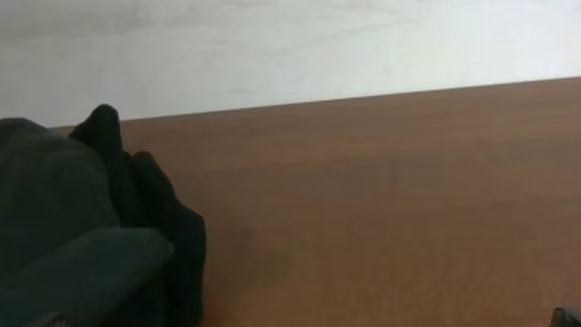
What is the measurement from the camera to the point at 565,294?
1.027ft

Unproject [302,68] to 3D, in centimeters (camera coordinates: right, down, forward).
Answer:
(1.6, -11.9, 60.7)

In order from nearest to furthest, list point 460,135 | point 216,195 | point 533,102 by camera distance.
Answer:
point 216,195
point 460,135
point 533,102

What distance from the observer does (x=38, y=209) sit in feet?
0.983

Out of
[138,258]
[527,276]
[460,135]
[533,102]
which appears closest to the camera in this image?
[138,258]

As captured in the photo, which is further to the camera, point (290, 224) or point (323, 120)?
point (323, 120)

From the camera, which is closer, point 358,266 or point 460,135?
point 358,266

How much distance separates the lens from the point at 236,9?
57.2 centimetres

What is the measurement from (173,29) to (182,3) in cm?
3.2

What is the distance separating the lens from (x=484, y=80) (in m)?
0.622

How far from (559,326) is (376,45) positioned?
1.768 feet

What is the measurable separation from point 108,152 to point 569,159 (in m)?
0.415

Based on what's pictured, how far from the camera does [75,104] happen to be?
0.622 m

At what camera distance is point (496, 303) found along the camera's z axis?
1.027 ft

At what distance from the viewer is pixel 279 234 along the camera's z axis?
1.308 ft

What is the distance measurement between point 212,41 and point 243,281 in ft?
1.095

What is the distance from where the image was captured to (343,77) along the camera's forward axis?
61.5cm

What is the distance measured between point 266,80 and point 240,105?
48mm

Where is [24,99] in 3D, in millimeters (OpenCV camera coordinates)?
(-328, -79, 617)

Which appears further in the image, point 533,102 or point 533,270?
point 533,102

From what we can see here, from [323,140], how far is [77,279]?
1.073ft

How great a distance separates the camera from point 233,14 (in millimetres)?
574

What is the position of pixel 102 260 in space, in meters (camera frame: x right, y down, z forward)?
(-0.098, 0.051, 0.259)
